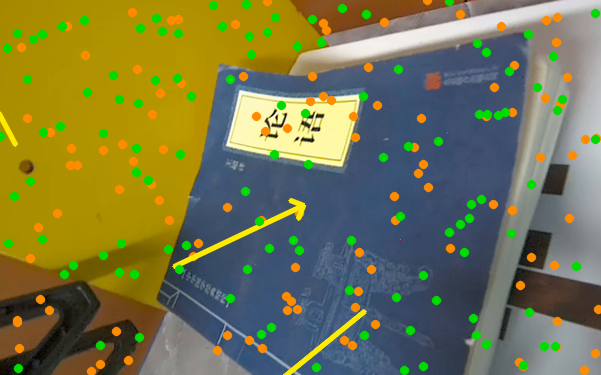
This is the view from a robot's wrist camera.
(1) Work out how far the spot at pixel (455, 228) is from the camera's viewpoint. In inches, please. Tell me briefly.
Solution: That's 5.3 inches.
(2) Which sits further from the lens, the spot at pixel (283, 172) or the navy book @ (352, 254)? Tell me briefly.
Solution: I'd go with the spot at pixel (283, 172).
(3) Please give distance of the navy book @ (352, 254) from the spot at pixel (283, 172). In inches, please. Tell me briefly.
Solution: Just about 2.4 inches.
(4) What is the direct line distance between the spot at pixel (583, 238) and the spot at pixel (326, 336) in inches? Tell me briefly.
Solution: I get 3.7 inches.
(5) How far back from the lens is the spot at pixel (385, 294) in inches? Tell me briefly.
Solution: Around 5.9 inches.
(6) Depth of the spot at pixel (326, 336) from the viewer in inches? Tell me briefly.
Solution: I'd estimate 6.4 inches.
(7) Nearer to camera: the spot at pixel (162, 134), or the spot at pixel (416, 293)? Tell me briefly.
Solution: Closer: the spot at pixel (416, 293)
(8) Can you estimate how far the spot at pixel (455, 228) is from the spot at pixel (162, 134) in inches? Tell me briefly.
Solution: Somewhere around 6.9 inches.
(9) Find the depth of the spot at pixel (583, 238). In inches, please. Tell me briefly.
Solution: Somewhere near 5.2 inches.
